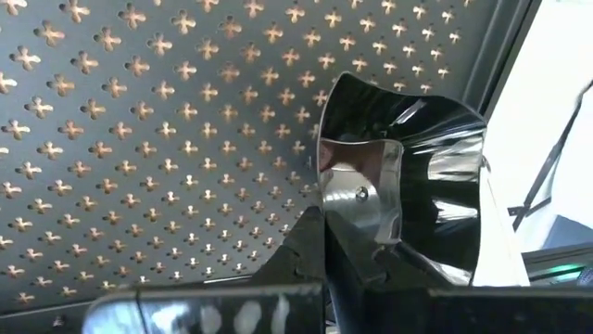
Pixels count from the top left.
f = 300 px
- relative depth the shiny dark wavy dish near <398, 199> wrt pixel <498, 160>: -6cm
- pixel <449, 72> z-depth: 15cm
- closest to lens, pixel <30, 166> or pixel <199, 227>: pixel <30, 166>
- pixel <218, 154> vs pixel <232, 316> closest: pixel <232, 316>
